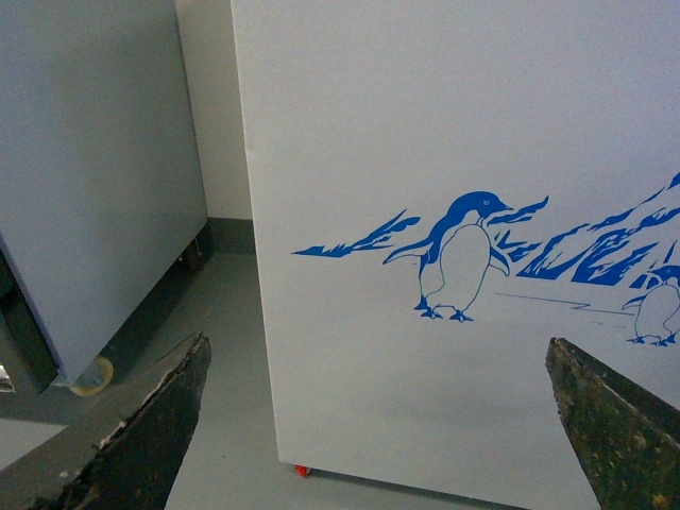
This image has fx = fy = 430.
Estimate depth: the spot at (457, 242).
=> Approx. 36.4 cm.
Range to the spot at (394, 121)?
=> Approx. 32.4 cm.
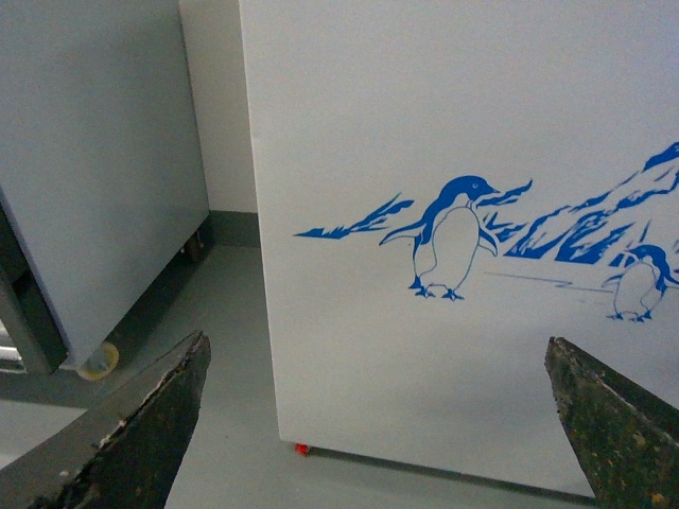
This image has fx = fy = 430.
Estimate depth: the spot at (535, 164).
=> Approx. 32.9 cm.
Range to the spot at (140, 484)?
=> Approx. 7.3 cm.
